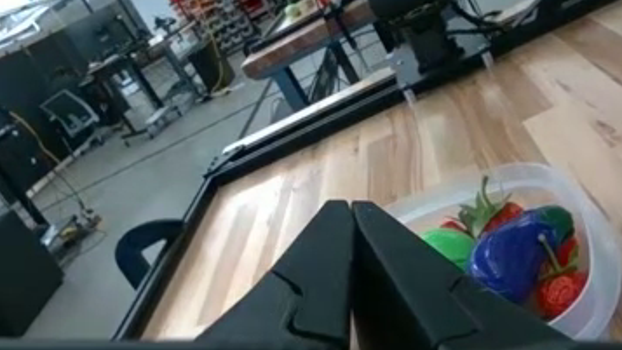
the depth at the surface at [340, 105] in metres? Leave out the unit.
0.851

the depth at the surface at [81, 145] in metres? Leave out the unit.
5.381

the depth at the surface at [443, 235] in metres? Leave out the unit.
0.354

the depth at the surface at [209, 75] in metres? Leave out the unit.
5.694

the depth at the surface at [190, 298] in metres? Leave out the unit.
0.596

